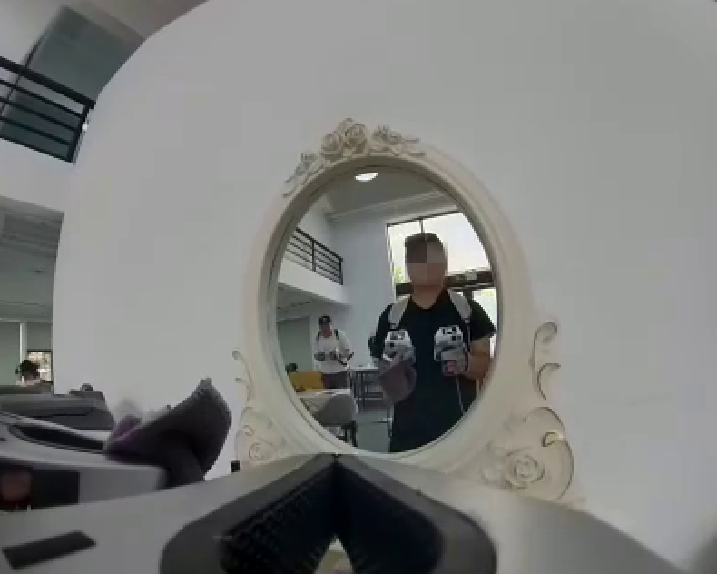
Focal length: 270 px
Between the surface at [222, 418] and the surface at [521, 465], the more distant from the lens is the surface at [521, 465].
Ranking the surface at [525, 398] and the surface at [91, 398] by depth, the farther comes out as the surface at [91, 398].
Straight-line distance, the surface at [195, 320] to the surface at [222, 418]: 0.582 meters.
